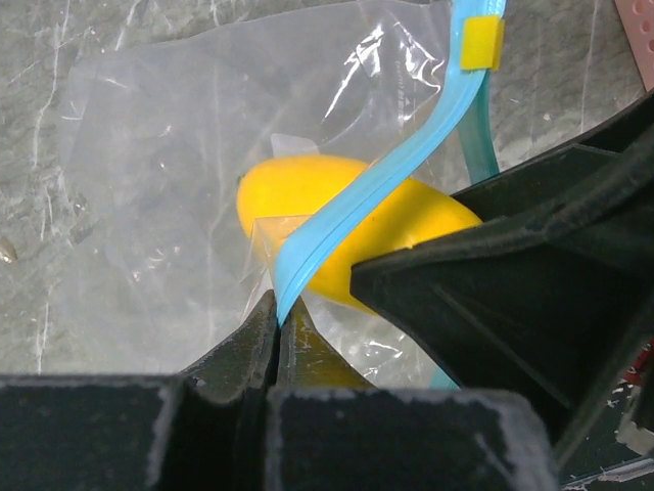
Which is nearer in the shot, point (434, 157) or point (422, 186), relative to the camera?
point (422, 186)

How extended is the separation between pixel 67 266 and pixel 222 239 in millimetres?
122

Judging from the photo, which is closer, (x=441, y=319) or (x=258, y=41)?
(x=441, y=319)

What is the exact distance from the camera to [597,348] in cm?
9.7

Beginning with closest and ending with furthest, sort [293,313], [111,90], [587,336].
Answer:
1. [587,336]
2. [293,313]
3. [111,90]

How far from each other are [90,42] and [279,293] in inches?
12.36

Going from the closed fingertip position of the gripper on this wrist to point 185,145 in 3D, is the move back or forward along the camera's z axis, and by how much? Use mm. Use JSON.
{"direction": "forward", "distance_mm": 186}

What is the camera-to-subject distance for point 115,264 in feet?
1.10

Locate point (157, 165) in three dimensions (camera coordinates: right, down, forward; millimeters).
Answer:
(-131, -62, 334)

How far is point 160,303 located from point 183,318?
0.070ft

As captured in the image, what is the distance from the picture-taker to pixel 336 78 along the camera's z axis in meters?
0.34

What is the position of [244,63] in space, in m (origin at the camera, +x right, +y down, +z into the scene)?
(-0.064, -0.139, 0.336)

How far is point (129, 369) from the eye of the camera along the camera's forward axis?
13.31 inches

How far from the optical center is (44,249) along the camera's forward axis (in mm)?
330

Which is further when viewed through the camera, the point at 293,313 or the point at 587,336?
the point at 293,313

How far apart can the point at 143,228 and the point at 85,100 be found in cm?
10.8

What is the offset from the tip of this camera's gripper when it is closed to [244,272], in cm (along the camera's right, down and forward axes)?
(-5.0, 0.3, 19.3)

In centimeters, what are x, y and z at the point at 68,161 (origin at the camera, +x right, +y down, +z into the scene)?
(-19.9, -6.5, 32.9)

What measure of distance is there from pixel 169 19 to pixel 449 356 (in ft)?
1.07

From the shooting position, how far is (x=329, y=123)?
342 mm

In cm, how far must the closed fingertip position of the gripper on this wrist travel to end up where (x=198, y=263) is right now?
20.9

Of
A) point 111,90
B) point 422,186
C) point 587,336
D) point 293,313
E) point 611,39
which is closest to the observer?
point 587,336

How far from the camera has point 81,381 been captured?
0.108 ft

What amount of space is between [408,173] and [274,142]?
0.23 m

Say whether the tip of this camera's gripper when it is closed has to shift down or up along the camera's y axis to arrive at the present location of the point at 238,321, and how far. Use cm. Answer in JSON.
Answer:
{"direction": "down", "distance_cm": 4.1}

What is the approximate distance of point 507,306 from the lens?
114 mm

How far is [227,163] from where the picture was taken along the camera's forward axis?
0.34m
